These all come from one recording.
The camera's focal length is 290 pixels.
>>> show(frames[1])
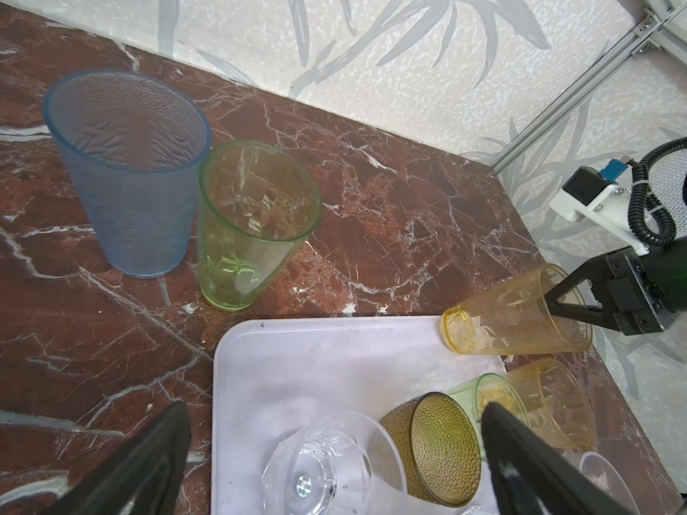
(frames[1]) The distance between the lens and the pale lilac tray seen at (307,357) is 29.6 cm.
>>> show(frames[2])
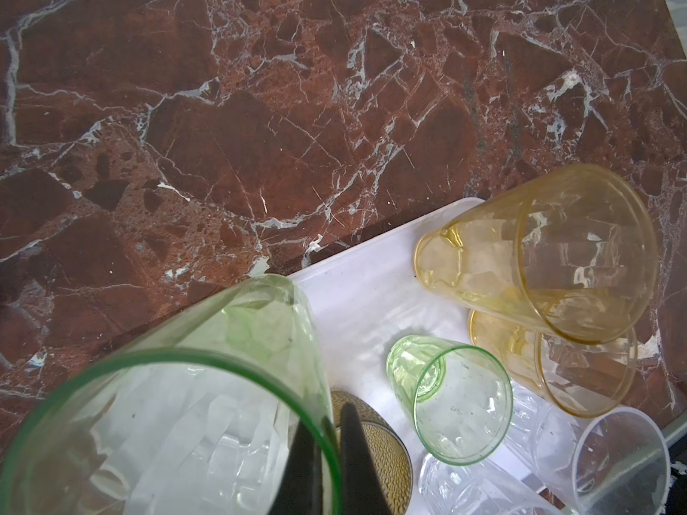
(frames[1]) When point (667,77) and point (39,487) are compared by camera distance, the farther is point (667,77).
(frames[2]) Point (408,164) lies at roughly 28.1 cm from the camera.
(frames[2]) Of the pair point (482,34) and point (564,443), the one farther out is point (482,34).
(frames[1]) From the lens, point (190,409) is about 23.2 cm away.
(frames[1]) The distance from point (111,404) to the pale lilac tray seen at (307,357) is 16.0 cm.
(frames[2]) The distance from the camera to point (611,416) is 21.1 cm.
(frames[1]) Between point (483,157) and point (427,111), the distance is 27.2 cm.
